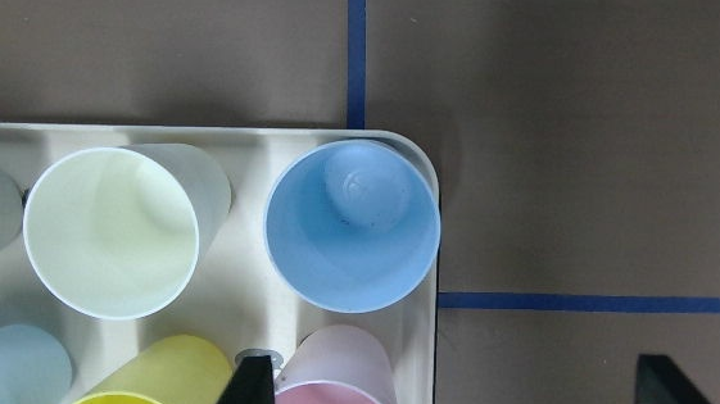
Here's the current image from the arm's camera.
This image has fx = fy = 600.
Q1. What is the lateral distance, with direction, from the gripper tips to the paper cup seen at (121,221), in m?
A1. left: 0.168 m

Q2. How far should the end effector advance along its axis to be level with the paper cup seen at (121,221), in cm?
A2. roughly 15.3 cm

